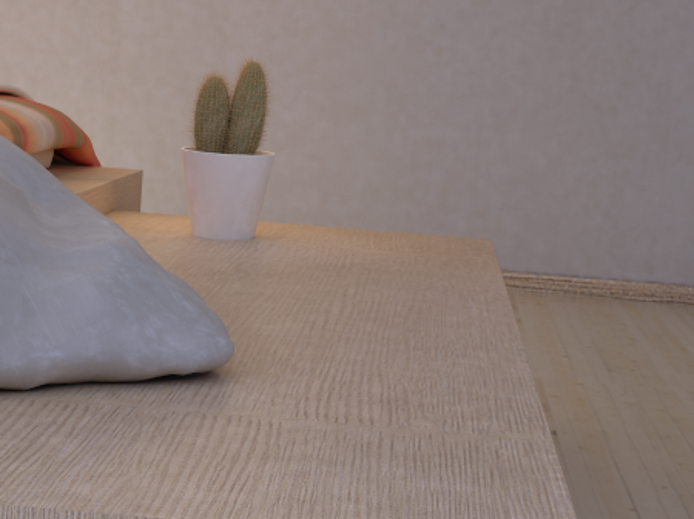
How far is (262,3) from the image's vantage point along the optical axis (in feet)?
12.0

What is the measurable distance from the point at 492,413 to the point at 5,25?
2876mm

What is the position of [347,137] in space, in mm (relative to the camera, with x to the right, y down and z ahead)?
(2, -330, 3692)

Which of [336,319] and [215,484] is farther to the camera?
[336,319]

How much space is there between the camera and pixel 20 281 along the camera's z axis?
1.14 meters

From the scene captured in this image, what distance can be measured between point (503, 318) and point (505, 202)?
2.13 metres

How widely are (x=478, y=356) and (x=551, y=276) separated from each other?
236cm

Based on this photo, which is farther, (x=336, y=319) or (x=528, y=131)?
(x=528, y=131)

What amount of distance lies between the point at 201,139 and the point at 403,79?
5.43 ft

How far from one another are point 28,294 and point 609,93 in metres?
2.72

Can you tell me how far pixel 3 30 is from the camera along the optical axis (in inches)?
146

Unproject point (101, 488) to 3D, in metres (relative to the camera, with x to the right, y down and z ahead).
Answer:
(-0.16, 0.15, 0.89)

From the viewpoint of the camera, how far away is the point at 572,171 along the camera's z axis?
3.67m

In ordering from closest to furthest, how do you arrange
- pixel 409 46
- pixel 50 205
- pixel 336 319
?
pixel 50 205 < pixel 336 319 < pixel 409 46

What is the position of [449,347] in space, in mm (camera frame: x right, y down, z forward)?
(104, 89, 1400)

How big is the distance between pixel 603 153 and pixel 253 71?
5.85 ft

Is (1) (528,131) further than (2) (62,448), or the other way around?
(1) (528,131)

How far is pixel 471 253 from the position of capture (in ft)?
6.94

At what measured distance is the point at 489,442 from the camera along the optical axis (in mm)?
1058

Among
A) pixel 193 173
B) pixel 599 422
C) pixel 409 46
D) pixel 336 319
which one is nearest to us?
pixel 336 319

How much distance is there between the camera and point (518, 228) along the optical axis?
12.1 feet

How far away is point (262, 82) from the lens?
82.0 inches

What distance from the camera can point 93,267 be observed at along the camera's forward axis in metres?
1.18
